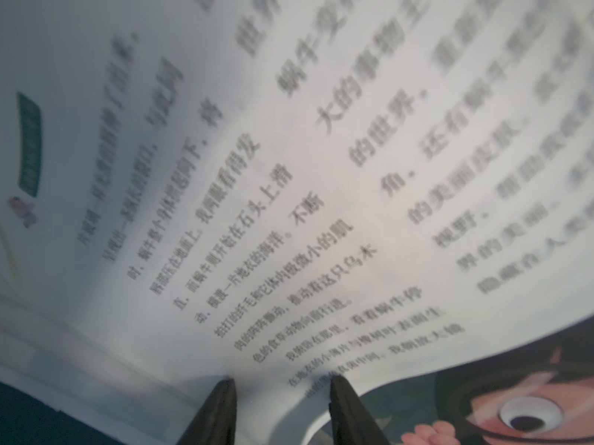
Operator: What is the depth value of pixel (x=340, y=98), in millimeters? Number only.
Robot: 51
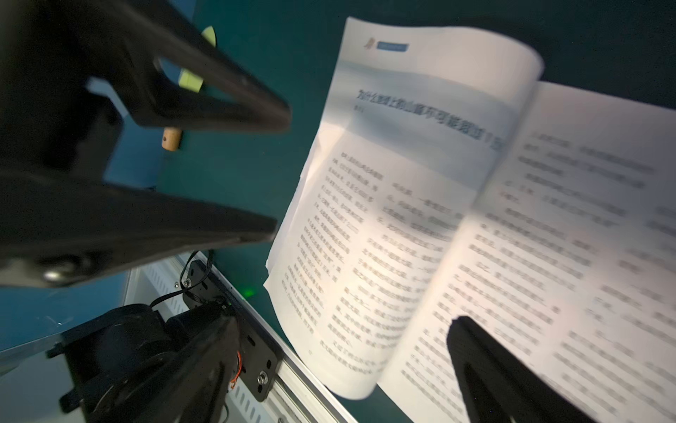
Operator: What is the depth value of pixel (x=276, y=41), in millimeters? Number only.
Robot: 278
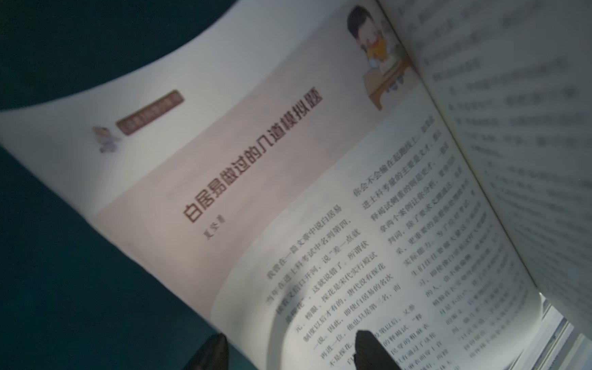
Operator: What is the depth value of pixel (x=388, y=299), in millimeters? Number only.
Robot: 133
